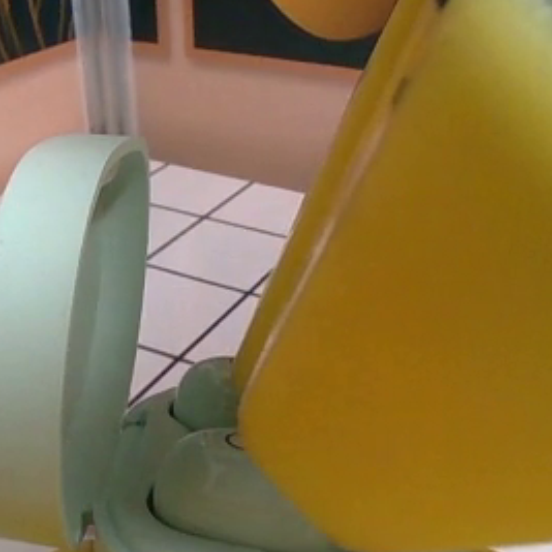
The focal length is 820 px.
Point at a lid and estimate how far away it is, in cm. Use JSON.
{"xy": [56, 323], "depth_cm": 6.3}
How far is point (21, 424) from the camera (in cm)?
6.4
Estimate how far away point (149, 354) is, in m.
0.561
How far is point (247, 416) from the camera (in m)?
0.060
